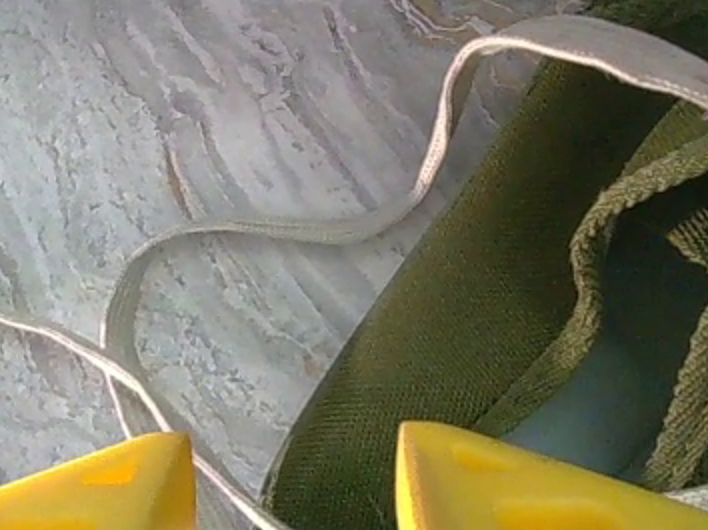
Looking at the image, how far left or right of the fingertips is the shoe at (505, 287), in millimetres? right by 39 mm
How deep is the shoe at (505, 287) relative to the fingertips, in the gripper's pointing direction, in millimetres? ~49 mm
